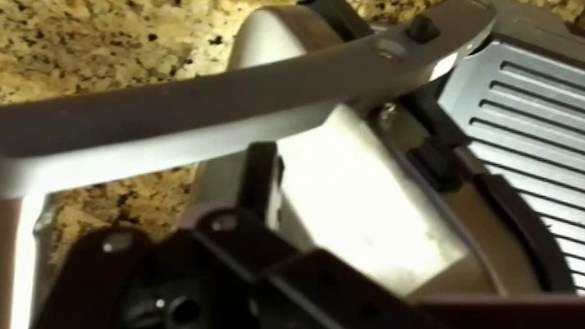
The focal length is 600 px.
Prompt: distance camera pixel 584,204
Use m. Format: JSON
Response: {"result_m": 0.419}

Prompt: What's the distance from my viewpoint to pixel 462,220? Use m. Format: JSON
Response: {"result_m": 0.208}

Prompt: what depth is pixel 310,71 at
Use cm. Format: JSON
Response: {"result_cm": 20.2}

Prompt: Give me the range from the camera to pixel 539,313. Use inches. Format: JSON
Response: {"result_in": 3.7}

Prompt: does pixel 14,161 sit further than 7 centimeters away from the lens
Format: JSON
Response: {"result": true}

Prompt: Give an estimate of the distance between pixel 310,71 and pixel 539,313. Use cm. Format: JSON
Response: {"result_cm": 12.6}

